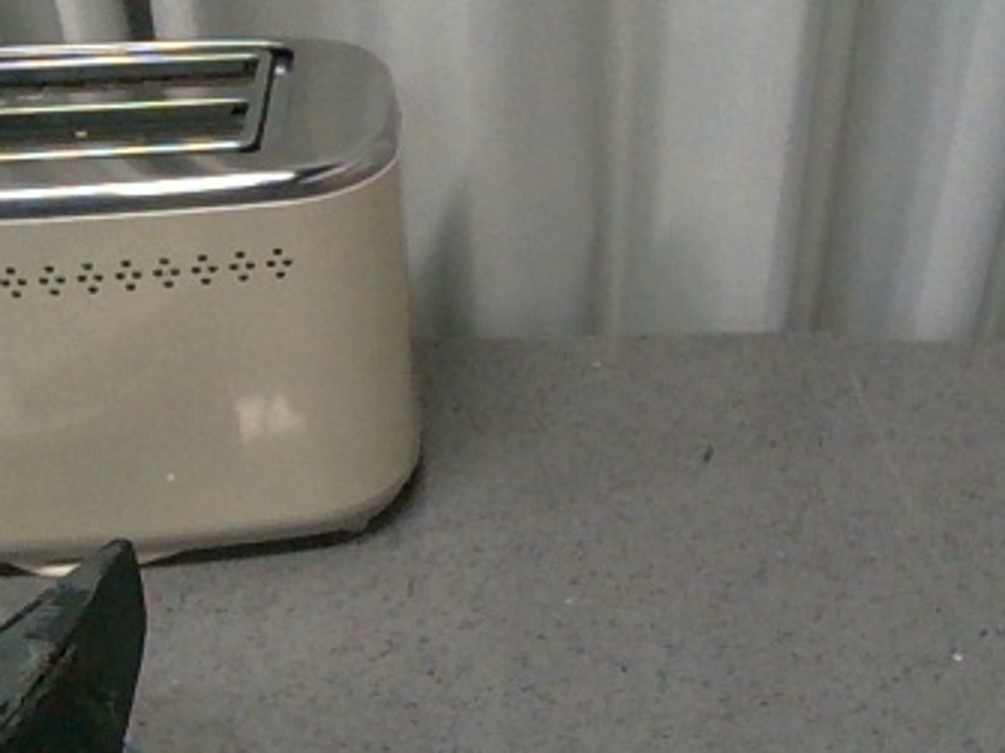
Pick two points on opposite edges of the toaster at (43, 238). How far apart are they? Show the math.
Actual size ≈ 22.2 cm
Opposite edges: (34, 45), (60, 558)
Apparent size = sqrt((60 - 34)^2 + (558 - 45)^2) = 514 px
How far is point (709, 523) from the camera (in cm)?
53.3
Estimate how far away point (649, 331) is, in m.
0.722
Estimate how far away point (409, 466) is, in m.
0.528
